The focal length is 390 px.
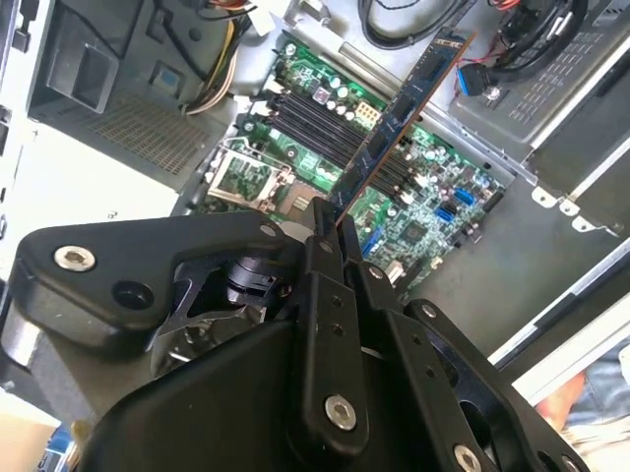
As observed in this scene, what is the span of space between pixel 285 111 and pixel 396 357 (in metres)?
0.281

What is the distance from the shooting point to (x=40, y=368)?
0.220ft

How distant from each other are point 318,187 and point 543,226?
0.196 meters

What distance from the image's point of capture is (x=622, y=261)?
228mm

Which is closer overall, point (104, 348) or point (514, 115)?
point (104, 348)

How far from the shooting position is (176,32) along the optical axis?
31.2 centimetres

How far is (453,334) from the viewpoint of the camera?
0.357ft

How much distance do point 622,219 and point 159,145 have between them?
11.45 inches

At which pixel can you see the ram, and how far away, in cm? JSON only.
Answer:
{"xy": [405, 109], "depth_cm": 13.9}

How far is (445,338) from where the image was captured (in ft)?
0.342

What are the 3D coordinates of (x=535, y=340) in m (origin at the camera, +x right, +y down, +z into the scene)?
(0.148, 0.071, 0.259)

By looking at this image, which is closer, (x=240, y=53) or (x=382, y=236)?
(x=240, y=53)

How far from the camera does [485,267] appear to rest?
355 millimetres

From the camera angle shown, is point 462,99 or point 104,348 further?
point 462,99

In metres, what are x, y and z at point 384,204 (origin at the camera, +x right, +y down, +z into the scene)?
(0.068, -0.031, 0.379)

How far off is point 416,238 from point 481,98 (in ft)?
0.493

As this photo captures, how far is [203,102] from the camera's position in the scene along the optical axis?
0.320 metres

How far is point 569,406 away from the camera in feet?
2.711
